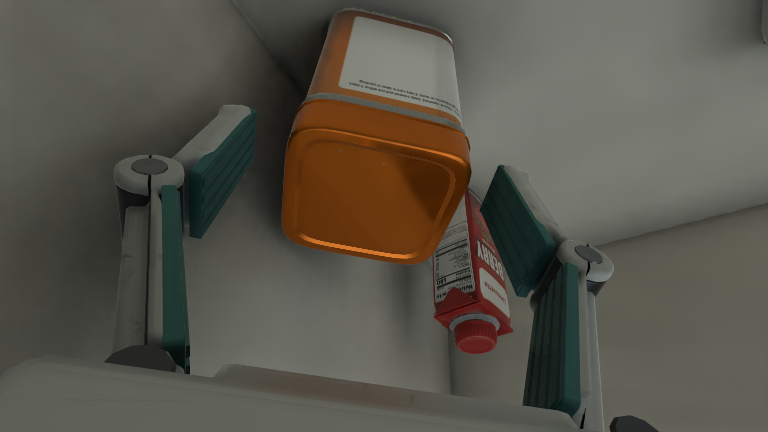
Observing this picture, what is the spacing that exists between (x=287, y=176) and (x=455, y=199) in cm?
7.2

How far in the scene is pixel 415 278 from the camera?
1.181ft

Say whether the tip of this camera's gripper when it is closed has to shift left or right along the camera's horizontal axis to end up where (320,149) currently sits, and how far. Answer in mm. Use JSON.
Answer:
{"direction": "left", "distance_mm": 22}

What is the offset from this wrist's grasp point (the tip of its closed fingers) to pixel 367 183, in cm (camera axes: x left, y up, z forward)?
(0.4, -0.2, 0.6)

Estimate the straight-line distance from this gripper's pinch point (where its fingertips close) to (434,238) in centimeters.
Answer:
4.8

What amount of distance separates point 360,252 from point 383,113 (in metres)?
0.073

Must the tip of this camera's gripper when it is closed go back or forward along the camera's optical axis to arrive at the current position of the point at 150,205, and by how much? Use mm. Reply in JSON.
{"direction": "back", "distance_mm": 68}

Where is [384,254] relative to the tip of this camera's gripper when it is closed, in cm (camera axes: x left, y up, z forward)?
(-0.4, -3.5, 4.1)

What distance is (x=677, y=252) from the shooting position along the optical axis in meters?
0.335

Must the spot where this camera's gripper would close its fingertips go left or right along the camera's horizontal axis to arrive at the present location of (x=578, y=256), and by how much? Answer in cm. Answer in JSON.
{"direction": "right", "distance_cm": 6.3}

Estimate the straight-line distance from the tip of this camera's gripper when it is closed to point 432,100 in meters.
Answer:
0.046

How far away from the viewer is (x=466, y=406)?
0.203 ft

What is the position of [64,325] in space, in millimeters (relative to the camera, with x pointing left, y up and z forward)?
(88, -30, 116)

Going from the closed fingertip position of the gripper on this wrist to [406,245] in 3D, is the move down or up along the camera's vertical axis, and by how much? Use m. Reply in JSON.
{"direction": "down", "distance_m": 0.031}

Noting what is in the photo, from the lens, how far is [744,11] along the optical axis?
22.8cm

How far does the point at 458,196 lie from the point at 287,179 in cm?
7.3

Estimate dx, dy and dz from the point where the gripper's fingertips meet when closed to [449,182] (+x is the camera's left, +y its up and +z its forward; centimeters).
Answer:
(-3.0, -0.2, 0.4)

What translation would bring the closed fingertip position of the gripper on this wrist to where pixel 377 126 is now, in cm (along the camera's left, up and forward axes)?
(-0.1, 1.9, -0.8)

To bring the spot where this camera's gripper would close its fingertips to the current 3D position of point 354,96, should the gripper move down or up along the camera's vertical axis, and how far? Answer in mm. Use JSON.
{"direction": "up", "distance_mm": 34}

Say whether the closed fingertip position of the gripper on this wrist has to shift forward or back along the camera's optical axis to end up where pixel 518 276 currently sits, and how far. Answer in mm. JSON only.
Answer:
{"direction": "back", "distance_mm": 24}
